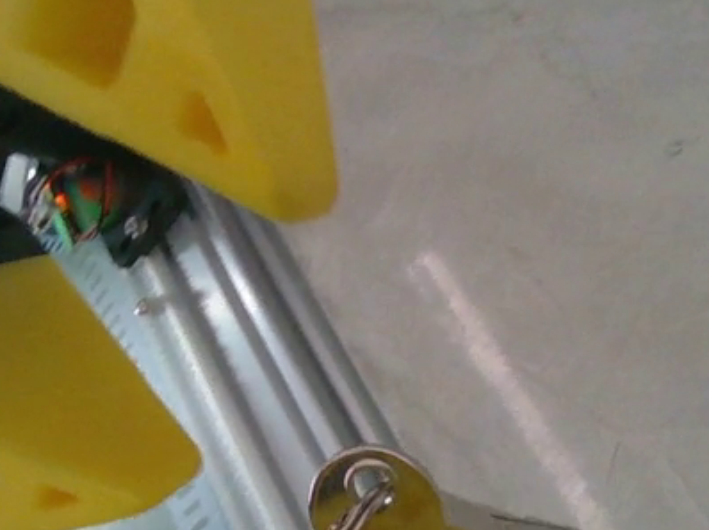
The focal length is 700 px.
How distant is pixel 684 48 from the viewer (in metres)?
0.26

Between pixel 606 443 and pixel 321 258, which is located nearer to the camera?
pixel 606 443

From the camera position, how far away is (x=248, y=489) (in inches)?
14.34

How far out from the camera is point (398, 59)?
0.33 meters

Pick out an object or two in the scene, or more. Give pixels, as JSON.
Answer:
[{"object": "key ring", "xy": [357, 523]}]

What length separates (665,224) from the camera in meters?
0.25

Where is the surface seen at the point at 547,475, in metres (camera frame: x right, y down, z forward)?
(0.077, 0.083, 0.269)

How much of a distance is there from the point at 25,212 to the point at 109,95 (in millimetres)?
471

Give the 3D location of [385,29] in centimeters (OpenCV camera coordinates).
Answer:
(1.5, -11.0, 33.8)

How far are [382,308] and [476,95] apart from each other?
4.05 inches

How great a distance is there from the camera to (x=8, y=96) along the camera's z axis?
132mm

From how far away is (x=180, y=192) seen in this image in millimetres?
409

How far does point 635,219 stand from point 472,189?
0.07m

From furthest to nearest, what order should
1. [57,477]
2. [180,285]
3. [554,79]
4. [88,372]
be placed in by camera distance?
[180,285], [554,79], [88,372], [57,477]

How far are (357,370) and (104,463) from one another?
0.24m

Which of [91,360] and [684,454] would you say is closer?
[91,360]

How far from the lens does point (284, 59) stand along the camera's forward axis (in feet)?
0.25

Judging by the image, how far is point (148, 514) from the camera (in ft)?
1.36
